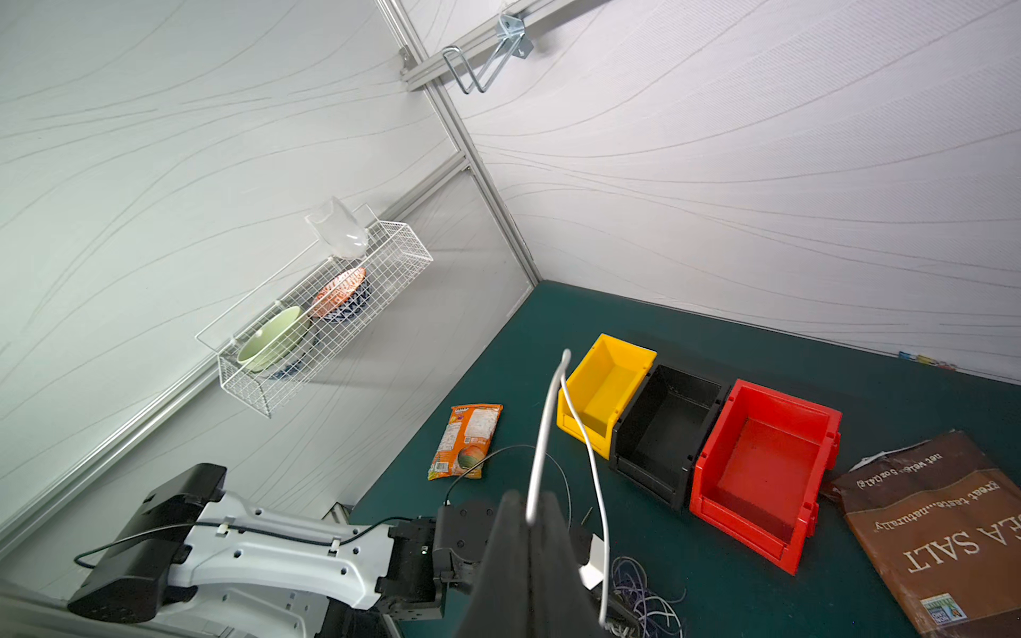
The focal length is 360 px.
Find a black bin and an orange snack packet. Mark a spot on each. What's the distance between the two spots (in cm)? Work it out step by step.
Black bin: at (664, 424), depth ≈ 61.3 cm
Orange snack packet: at (466, 439), depth ≈ 74.9 cm
Gap across the image ≈ 36.8 cm
Depth gap = 74.9 − 61.3 = 13.6 cm
Straight-line distance = √(gap across the image² + depth gap²) = √(36.8² + 13.6²) = 39.2 cm
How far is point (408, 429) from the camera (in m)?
0.908
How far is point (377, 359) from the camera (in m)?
0.826
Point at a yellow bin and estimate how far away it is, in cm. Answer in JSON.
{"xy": [604, 382], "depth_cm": 70.9}
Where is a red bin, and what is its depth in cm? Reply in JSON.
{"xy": [771, 448], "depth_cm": 51.8}
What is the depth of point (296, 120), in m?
0.641
